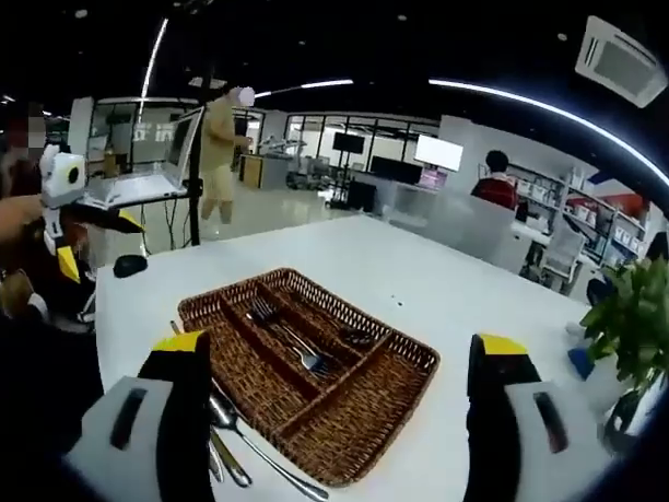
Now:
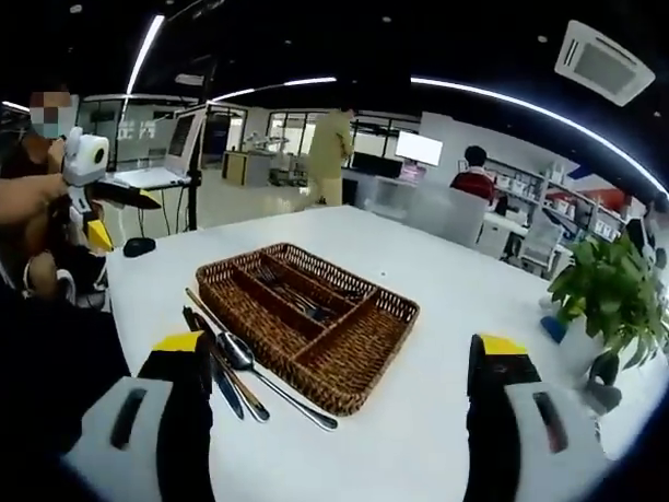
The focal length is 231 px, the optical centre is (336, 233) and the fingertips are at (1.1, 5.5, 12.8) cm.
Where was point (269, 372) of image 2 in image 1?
[254, 433]
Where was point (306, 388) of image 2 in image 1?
[295, 457]
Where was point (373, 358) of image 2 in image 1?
[379, 419]
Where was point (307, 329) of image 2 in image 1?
[302, 385]
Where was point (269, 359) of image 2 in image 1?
[254, 420]
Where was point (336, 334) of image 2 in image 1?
[336, 393]
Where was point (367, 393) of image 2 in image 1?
[370, 463]
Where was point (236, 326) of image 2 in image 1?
[219, 377]
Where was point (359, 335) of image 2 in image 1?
[365, 389]
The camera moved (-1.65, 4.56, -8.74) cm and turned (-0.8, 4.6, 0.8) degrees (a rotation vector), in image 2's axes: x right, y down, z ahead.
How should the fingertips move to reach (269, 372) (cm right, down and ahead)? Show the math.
Same point in image 1: (254, 433)
Lens distortion: too large to triangulate
Depth ≈ 26.5 cm
Right of the camera ≈ -9.2 cm
Down from the camera ≈ 19.0 cm
From the fingertips = (right, down, depth) − fingertips = (-9.2, 19.0, 26.5) − (1.1, 5.5, 12.8) = (-10.3, 13.5, 13.7) cm
Would closing now pinch that exact spot? no
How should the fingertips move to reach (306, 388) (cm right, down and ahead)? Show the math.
Same point in image 1: (295, 457)
Lens distortion: too large to triangulate
Depth ≈ 23.4 cm
Right of the camera ≈ -3.7 cm
Down from the camera ≈ 18.9 cm
From the fingertips = (right, down, depth) − fingertips = (-3.7, 18.9, 23.4) − (1.1, 5.5, 12.8) = (-4.8, 13.4, 10.6) cm
Would closing now pinch that exact spot? no
